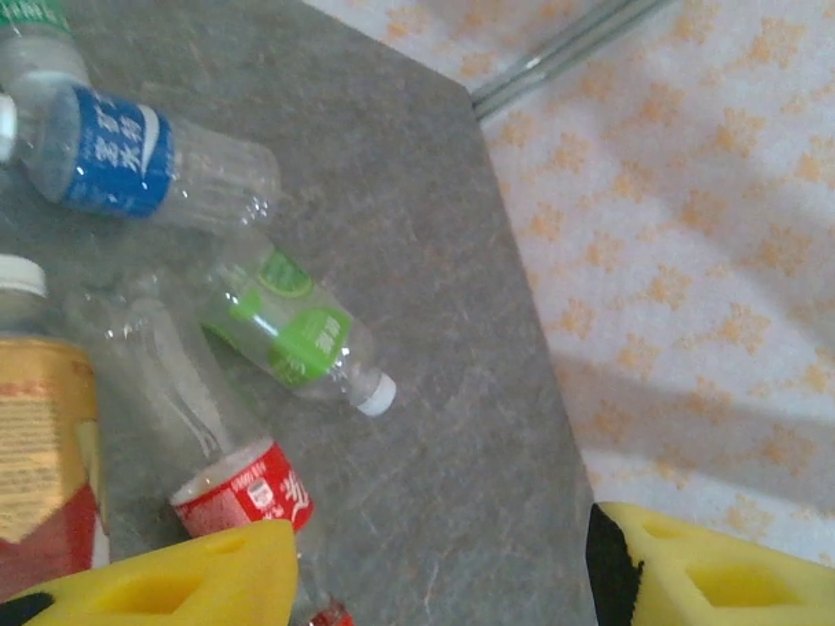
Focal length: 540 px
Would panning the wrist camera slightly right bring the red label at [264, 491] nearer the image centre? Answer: No.
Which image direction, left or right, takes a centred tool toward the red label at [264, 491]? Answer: Left.
